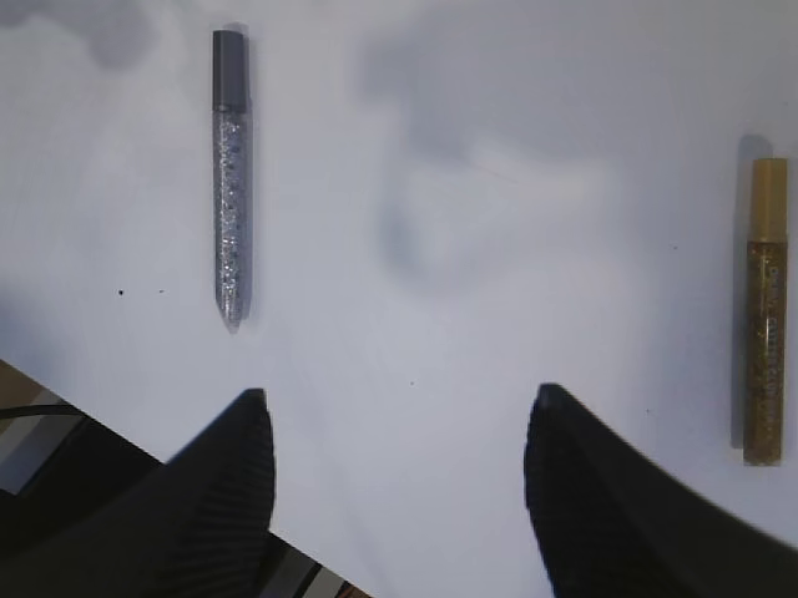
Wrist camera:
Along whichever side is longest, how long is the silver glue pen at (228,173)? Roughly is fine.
13 cm.

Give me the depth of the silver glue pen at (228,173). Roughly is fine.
26 cm.

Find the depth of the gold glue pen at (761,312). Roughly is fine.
24 cm.

